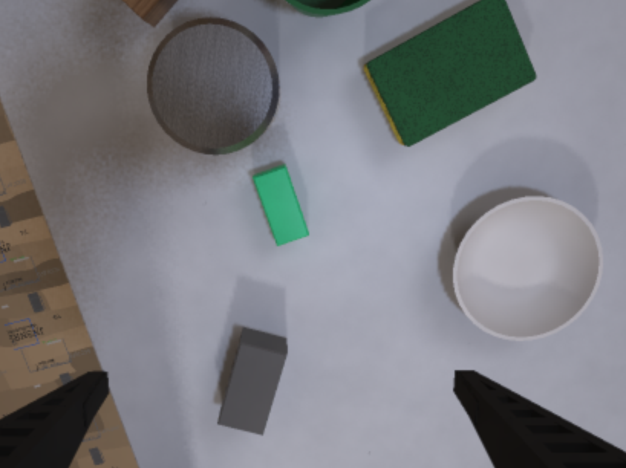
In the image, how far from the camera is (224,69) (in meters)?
0.308

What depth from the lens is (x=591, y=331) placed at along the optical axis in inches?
18.55

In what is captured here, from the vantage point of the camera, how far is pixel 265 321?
1.495 feet

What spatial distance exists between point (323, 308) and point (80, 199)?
8.22 inches

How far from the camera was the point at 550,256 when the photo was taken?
1.481 ft

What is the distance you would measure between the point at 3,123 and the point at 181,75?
3.117ft

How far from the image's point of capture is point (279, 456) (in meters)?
0.482

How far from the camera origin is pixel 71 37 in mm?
403

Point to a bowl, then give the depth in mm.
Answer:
[528,268], 453 mm

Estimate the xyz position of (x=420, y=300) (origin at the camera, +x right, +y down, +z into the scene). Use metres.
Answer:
(0.087, 0.054, 0.458)

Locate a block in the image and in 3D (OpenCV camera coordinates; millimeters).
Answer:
[280, 204], at (-24, -22, 414)

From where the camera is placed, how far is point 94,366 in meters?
1.198

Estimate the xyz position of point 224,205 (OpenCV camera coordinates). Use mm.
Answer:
(-69, -22, 434)

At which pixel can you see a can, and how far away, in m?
(213,86), 0.310 m

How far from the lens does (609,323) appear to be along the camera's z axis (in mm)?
470

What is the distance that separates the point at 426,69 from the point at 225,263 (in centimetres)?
20.8

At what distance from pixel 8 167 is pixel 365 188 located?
3.058ft

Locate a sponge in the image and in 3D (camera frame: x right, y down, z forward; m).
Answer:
(450, 69), at (0.095, -0.114, 0.397)
